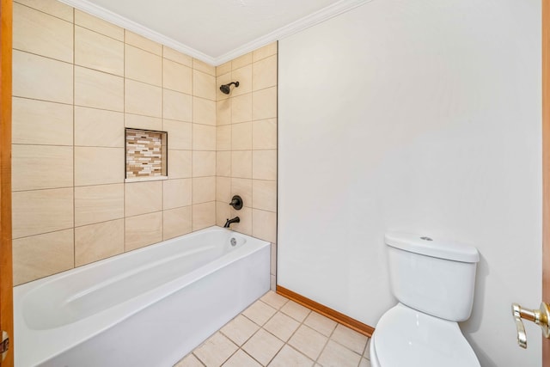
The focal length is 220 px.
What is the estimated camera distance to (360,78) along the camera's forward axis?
153 centimetres

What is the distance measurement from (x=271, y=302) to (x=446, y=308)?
1.28m

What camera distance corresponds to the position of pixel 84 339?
39.1 inches

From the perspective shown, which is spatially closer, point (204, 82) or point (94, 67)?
point (94, 67)

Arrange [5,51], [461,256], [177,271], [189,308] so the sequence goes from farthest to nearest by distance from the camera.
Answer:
[177,271], [189,308], [461,256], [5,51]

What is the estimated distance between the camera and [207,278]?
1.53 metres

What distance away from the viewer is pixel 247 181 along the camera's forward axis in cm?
222

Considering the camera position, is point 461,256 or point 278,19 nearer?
point 461,256

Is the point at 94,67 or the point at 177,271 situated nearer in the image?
the point at 94,67

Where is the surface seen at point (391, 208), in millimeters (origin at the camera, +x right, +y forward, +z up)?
(777, 1438, -166)

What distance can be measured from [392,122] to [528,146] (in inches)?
25.0

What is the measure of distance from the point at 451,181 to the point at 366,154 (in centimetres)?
51

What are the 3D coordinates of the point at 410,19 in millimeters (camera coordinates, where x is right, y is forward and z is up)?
(846, 1348, 1026)

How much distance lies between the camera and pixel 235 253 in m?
1.85

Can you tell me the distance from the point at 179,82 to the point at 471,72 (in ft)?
7.54

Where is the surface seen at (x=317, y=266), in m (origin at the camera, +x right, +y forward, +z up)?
(0.35, 1.79, -0.69)

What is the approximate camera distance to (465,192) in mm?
1218

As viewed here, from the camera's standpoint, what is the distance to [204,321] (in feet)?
4.95

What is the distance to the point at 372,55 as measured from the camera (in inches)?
58.3

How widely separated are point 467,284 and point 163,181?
7.78ft

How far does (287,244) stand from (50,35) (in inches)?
90.3

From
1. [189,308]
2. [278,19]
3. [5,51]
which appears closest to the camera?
[5,51]

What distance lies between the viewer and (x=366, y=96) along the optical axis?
1.51 meters
